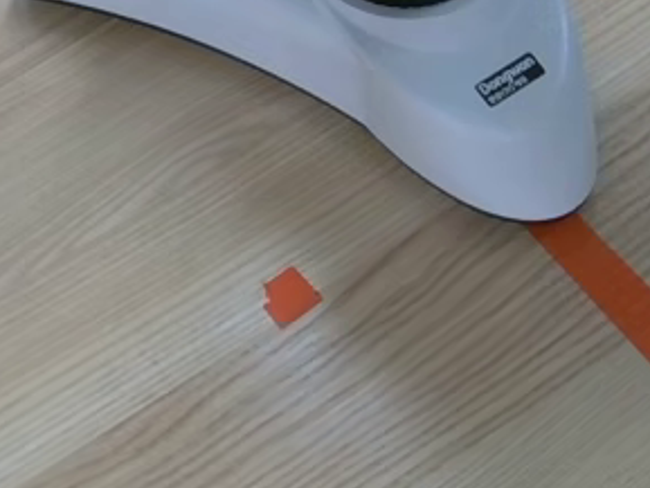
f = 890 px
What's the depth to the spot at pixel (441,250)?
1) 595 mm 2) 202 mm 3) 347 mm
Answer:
3)
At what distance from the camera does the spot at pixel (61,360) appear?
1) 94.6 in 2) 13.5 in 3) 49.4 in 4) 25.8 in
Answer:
2)
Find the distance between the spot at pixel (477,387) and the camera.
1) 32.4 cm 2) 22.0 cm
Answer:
1)
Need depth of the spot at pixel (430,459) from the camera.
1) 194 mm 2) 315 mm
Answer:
2)
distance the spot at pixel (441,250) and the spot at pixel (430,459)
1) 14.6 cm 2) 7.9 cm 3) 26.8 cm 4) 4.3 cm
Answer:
2)
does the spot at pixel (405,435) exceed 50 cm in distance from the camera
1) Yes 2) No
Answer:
2)
